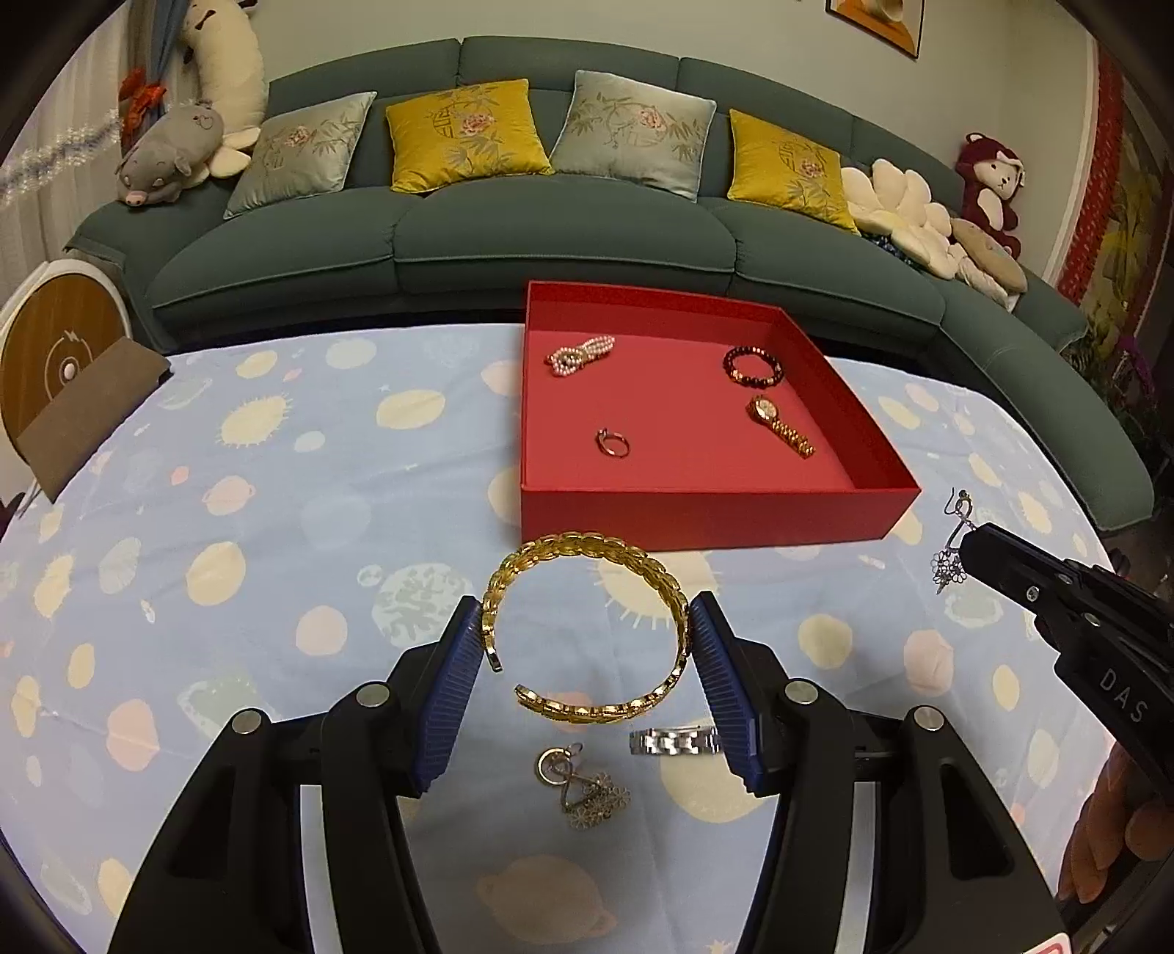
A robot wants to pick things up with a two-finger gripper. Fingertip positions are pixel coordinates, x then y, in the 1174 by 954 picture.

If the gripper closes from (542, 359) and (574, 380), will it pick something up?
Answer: Yes

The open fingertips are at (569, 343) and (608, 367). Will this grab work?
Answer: Yes

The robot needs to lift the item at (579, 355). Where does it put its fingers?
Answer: [[538, 376], [622, 344]]

